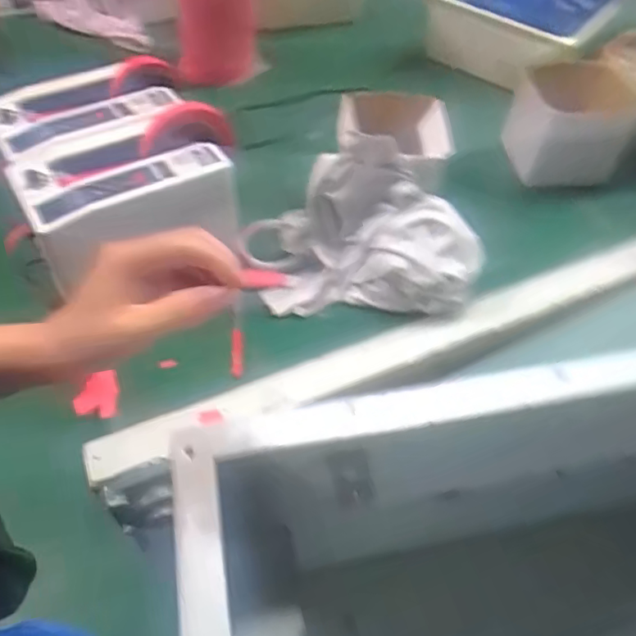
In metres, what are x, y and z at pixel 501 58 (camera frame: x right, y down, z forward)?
(0.321, -0.452, 0.966)

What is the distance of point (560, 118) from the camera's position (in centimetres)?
75.1

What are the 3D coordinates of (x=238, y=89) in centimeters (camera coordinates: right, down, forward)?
(-14.0, -40.4, 98.2)

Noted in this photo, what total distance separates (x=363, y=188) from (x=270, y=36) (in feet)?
1.966

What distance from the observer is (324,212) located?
0.681 metres

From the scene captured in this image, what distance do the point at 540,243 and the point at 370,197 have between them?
0.242 meters

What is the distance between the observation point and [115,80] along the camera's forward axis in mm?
706

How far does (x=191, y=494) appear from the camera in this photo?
0.677 feet

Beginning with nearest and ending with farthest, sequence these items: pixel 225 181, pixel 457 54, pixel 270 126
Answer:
pixel 225 181, pixel 270 126, pixel 457 54

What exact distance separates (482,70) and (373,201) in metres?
0.495

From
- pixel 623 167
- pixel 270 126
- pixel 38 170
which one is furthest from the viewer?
pixel 270 126

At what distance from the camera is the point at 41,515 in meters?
0.508

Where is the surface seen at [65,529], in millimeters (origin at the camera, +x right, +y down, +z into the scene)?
(-236, 197, 516)

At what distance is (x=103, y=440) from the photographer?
0.538 m

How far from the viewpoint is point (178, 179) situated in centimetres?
57.9

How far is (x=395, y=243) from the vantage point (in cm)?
63.5

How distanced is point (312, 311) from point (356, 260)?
0.263 ft

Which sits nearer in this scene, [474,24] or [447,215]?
[447,215]

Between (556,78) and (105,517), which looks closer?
(105,517)

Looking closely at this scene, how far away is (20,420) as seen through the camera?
1.577ft

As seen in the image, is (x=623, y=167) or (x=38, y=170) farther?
(x=623, y=167)

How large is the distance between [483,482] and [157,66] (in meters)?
0.598

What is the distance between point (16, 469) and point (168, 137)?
1.181ft
